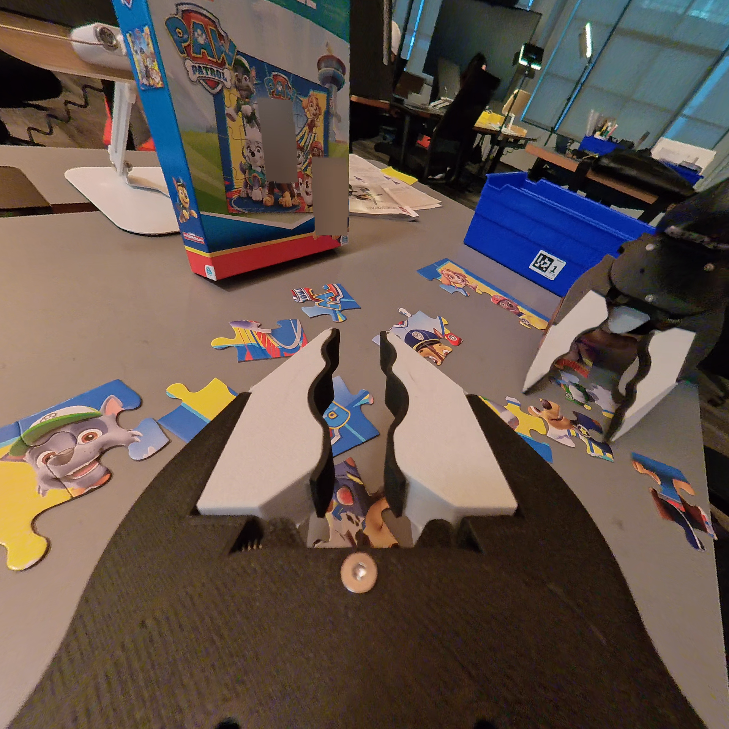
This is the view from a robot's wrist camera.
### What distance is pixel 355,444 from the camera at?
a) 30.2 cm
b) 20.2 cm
b

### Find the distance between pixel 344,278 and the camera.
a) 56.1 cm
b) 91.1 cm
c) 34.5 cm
c

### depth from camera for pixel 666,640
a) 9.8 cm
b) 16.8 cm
b

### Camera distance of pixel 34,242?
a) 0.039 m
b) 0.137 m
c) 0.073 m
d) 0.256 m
d

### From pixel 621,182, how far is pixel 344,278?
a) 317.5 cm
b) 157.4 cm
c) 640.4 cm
b

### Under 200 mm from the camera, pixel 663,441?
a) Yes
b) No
b

